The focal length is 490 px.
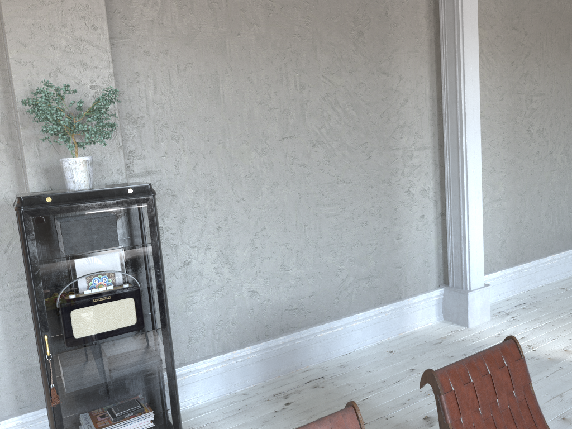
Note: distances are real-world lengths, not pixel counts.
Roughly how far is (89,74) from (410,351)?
2.83 m

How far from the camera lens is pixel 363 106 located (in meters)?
3.70

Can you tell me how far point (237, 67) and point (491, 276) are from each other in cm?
299

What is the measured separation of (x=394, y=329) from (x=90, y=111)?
280cm

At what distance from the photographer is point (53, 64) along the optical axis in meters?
2.43

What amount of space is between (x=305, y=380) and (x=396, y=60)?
2.47 meters

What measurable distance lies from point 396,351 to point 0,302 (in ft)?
8.59

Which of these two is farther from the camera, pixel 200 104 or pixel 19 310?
pixel 200 104

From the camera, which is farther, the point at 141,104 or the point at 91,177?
the point at 141,104

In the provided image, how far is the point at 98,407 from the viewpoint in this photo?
226 centimetres

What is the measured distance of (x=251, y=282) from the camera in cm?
332

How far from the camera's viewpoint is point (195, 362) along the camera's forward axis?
3114 mm

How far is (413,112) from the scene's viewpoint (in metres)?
3.97

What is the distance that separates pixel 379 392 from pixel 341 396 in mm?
242

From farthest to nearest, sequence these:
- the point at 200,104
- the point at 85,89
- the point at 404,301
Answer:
the point at 404,301
the point at 200,104
the point at 85,89

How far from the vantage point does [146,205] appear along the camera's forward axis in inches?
90.8

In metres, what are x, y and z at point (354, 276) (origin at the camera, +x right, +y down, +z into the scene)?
(0.36, 0.47, 3.78)

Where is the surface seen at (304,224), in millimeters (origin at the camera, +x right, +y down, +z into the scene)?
(-19, 73, 3505)

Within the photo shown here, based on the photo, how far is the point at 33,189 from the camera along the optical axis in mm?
2423

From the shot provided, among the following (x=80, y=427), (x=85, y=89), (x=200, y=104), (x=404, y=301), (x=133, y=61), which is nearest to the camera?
(x=80, y=427)

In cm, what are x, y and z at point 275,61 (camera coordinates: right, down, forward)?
(-21, -101, 328)

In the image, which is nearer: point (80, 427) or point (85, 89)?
point (80, 427)

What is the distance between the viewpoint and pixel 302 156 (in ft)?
11.3
